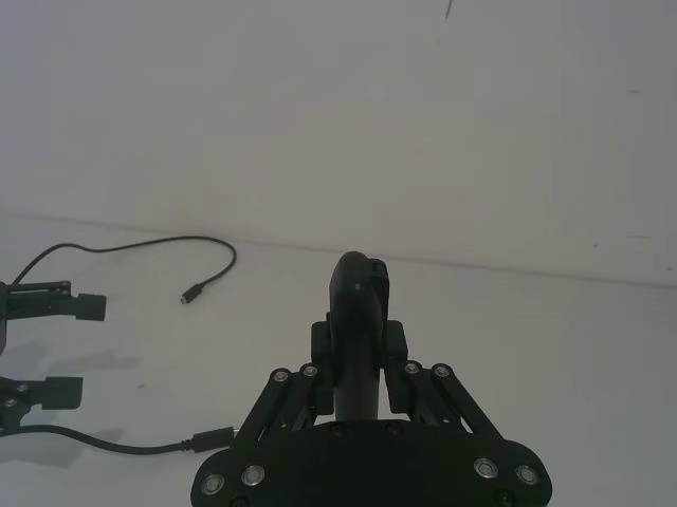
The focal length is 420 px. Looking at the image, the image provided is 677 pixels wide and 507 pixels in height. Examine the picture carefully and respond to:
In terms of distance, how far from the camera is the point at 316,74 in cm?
55.1

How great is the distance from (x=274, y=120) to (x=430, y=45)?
0.23m

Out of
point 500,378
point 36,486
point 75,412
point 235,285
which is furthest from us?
point 235,285

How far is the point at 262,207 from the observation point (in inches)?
26.34

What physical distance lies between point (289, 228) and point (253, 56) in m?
0.26

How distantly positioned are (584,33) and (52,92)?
73.4 cm

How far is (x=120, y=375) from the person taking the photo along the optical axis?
43.4 cm

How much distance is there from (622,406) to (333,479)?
0.46 m

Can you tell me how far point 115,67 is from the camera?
1.922 ft

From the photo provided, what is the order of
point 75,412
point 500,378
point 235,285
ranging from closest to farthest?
point 75,412, point 500,378, point 235,285

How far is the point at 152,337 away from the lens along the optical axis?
484mm

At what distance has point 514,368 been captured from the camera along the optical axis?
46.8cm

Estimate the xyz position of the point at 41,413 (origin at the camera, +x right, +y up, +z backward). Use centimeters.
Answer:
(-28.4, -15.3, -39.2)

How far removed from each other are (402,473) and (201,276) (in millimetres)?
539

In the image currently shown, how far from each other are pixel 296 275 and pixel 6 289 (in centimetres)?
37.6

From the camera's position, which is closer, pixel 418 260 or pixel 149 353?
pixel 149 353

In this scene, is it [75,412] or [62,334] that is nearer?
[75,412]

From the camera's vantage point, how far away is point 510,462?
101 millimetres

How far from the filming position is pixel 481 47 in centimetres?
50.6

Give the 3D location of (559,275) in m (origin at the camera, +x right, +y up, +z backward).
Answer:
(0.343, -0.034, -0.649)

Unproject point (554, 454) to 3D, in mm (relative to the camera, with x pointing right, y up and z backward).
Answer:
(197, -185, -378)

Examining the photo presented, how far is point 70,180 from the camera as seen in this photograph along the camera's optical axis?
2.285ft
